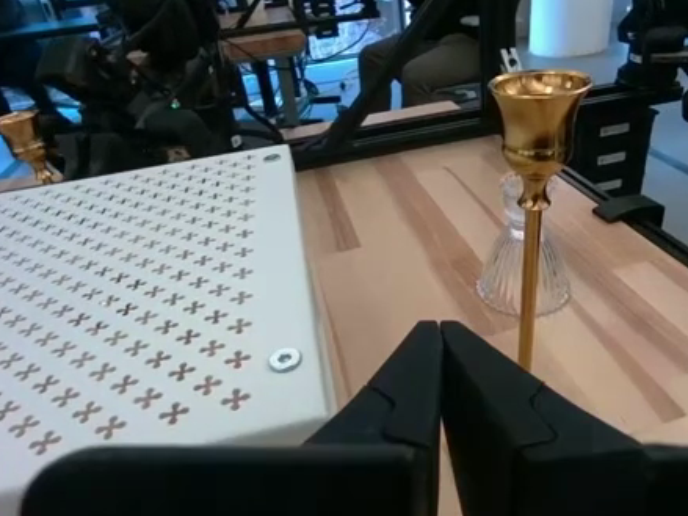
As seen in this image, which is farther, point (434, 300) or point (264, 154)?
point (434, 300)

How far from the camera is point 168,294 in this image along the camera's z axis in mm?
201

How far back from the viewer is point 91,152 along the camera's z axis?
42.1 centimetres

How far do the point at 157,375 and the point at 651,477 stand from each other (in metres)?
0.150

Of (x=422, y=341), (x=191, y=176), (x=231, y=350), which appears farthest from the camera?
(x=191, y=176)

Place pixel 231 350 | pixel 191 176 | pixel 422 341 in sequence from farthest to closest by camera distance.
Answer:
pixel 191 176
pixel 231 350
pixel 422 341

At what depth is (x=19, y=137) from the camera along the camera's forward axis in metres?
0.404

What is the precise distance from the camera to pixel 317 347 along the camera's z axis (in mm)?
162

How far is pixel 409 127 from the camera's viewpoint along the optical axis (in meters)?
0.752

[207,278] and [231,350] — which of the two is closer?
[231,350]

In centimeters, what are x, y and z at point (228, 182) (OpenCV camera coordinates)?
(-6.6, -4.3, 29.9)

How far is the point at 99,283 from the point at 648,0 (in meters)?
0.784

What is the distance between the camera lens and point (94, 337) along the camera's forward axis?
184 mm

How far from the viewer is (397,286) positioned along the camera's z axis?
45.2 cm

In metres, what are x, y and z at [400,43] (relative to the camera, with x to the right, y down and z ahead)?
(0.074, -0.276, 0.648)

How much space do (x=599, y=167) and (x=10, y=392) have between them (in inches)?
33.93

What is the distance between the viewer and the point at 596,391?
307 mm

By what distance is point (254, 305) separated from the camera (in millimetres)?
185

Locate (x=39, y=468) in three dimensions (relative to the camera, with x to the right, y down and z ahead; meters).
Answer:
(-0.078, 0.054, 0.137)

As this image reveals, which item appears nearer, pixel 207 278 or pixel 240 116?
pixel 207 278

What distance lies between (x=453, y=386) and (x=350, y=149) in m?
0.662

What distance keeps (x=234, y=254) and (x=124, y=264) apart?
0.049 m

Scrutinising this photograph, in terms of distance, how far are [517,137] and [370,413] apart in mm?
138
